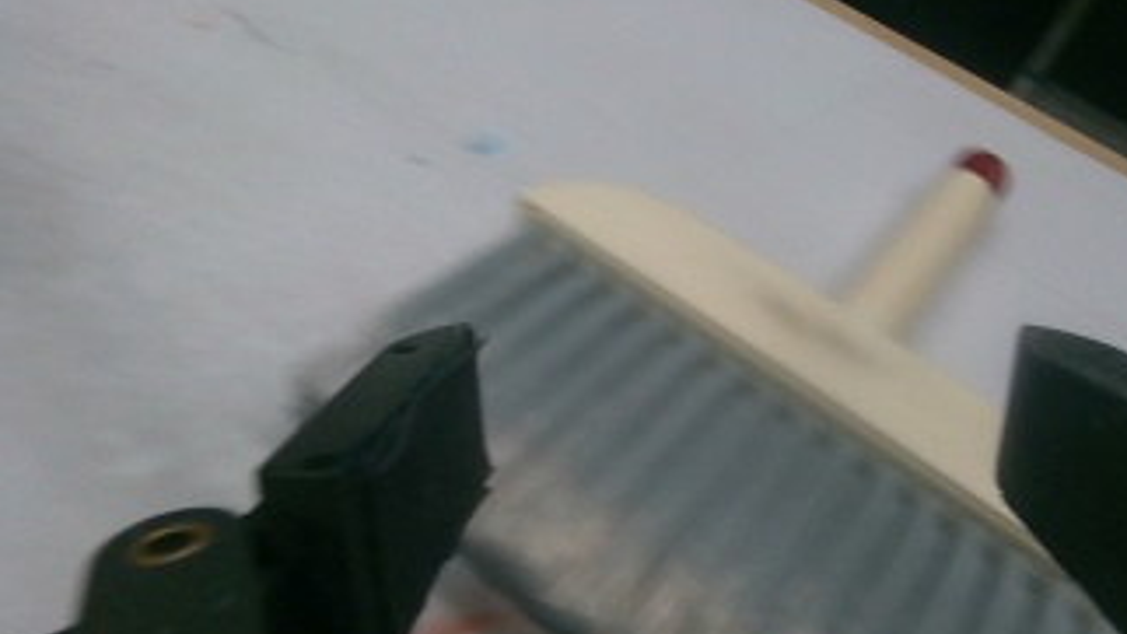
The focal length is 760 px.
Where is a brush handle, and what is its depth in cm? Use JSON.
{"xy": [890, 292], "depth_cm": 21.6}
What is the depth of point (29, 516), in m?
0.120
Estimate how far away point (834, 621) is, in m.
0.140
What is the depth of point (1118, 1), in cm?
138.5
